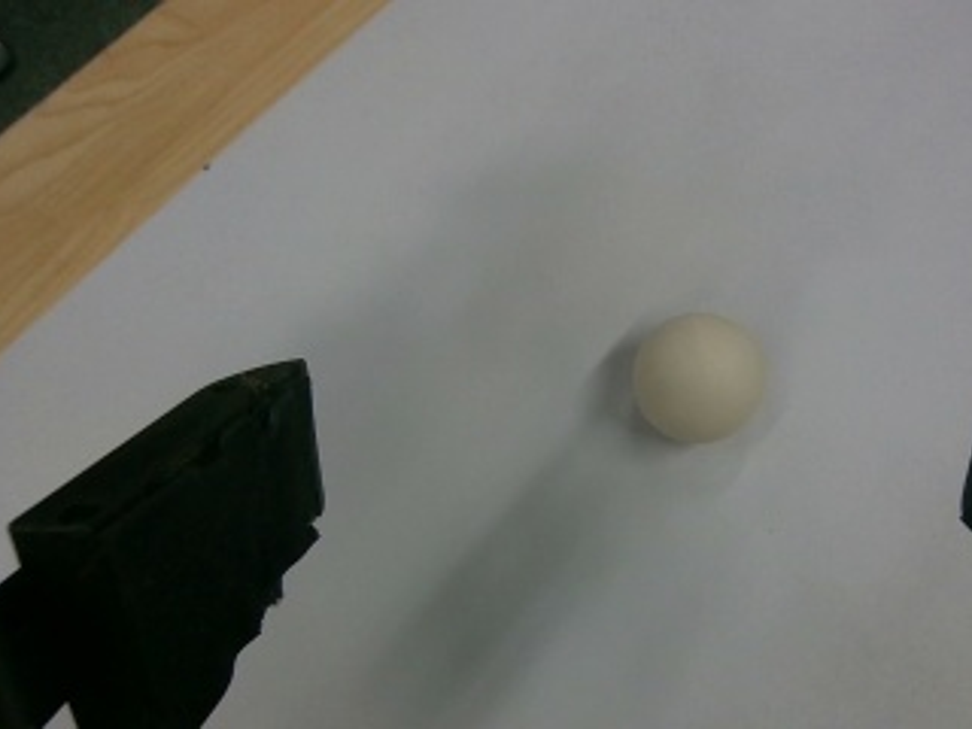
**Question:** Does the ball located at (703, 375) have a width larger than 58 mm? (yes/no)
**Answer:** no

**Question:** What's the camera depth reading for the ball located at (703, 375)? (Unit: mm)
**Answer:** approximately 186 mm

